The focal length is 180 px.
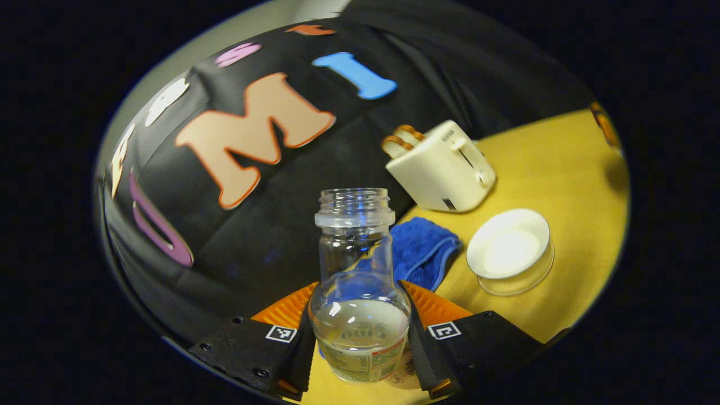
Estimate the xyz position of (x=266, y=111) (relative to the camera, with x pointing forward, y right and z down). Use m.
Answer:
(0.350, -0.234, -0.271)

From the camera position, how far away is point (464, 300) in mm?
164

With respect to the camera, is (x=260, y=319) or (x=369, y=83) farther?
(x=369, y=83)

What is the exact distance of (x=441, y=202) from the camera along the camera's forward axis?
33.3 centimetres

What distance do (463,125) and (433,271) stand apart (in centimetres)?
52.5

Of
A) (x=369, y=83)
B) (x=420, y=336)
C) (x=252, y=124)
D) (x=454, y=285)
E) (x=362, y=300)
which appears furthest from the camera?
(x=369, y=83)

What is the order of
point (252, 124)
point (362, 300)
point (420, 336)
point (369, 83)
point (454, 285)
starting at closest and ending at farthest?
1. point (420, 336)
2. point (362, 300)
3. point (454, 285)
4. point (252, 124)
5. point (369, 83)

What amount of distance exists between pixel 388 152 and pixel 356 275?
13.67 inches

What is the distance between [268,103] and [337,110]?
18.7cm

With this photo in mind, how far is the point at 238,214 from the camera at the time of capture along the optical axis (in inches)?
14.52

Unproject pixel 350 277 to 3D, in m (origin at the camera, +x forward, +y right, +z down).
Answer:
(0.087, -0.005, 0.042)

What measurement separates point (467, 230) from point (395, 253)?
137 mm

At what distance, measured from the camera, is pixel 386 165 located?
0.459m

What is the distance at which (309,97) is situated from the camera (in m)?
0.382

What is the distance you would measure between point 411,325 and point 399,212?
42.4 cm

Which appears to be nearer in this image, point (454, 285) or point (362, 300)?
point (362, 300)

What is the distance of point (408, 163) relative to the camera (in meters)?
0.314

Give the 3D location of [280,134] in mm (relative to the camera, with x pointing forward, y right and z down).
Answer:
(371, -187, -196)

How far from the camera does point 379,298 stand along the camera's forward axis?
0.085 m

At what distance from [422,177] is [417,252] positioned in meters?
0.151

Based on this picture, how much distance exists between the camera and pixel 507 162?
309mm

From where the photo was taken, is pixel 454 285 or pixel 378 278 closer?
pixel 378 278

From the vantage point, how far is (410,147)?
33.0 cm
